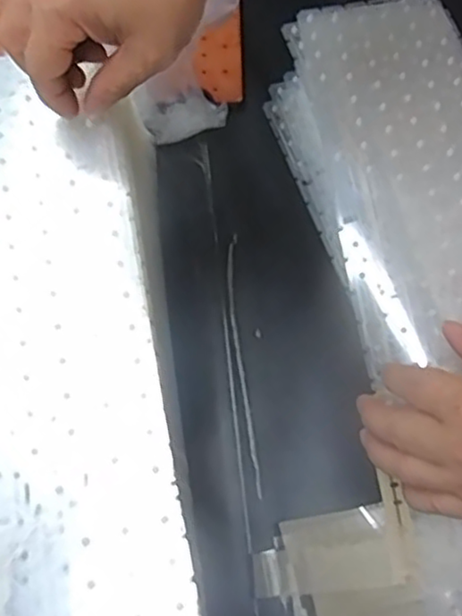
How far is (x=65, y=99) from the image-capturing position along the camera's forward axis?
1.260 ft

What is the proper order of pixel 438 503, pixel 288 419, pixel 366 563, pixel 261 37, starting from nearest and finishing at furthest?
1. pixel 438 503
2. pixel 366 563
3. pixel 288 419
4. pixel 261 37

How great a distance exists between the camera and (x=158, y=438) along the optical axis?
0.334 meters

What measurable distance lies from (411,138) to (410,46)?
0.259 feet

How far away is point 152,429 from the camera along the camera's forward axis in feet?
1.104

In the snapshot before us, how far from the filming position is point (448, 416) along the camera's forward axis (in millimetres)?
310

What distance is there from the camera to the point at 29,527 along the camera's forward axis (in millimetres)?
325

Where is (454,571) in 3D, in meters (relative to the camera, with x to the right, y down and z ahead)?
(0.125, 0.147, 0.358)

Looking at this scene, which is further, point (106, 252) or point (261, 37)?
point (261, 37)

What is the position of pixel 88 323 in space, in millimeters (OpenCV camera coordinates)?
(-73, 8, 361)

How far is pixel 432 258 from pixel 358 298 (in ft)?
0.172

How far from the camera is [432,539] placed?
0.367 metres

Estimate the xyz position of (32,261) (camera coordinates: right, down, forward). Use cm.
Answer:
(-10.6, -2.6, 37.5)

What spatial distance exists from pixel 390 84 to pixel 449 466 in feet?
0.882

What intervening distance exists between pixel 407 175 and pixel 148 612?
0.968 ft

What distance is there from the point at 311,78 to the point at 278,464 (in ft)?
0.895

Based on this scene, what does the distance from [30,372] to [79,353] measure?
0.026 m

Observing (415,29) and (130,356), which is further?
(415,29)

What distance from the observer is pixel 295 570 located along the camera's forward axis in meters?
0.415

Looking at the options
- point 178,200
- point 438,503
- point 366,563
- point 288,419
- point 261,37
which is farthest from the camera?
point 261,37

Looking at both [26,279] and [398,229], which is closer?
[26,279]

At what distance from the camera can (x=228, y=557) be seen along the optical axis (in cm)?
43.3

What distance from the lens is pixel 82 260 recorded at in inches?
14.70
